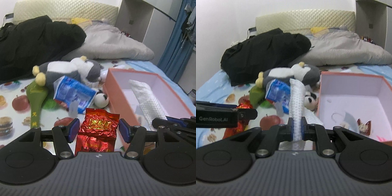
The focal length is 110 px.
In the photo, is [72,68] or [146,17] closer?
[72,68]

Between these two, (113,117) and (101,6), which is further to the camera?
(101,6)

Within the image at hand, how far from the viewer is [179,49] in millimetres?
1658

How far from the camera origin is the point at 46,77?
0.385 metres

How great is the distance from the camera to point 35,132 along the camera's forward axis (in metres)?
0.083

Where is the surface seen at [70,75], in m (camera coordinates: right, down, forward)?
(-0.110, -0.090, 0.440)

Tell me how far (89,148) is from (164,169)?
0.331 feet

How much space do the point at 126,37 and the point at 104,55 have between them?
71.5 centimetres

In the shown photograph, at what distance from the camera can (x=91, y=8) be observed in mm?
1416

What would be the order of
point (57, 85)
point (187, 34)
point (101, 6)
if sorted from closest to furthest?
point (57, 85) < point (187, 34) < point (101, 6)

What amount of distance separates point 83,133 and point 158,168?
108 millimetres

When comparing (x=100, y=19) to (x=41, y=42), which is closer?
(x=41, y=42)

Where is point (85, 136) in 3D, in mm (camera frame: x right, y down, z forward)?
(-16, 49, 138)

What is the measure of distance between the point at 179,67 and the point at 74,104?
7.569 feet

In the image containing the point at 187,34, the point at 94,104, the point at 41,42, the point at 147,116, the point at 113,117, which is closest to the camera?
the point at 113,117

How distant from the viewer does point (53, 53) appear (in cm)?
51.5

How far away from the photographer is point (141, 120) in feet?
1.323

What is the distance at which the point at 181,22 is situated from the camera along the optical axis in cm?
136.7

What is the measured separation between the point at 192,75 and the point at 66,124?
7.945ft

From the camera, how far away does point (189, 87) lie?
174.6 cm

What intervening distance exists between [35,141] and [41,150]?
14 millimetres

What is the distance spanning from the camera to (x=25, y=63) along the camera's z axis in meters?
0.453

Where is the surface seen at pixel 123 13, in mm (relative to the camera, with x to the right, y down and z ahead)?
(468, -1564, 1615)
